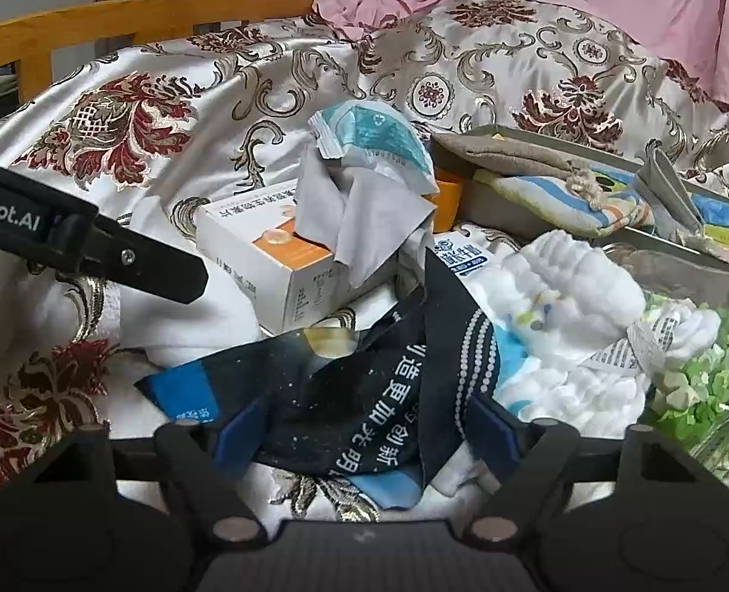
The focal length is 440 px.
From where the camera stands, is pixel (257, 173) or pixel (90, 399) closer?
pixel (90, 399)
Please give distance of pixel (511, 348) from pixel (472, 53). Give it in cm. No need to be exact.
57 centimeters
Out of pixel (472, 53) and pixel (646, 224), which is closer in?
pixel (646, 224)
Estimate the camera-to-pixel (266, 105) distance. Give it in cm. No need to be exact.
40 centimeters
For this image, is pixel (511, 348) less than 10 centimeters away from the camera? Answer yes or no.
no
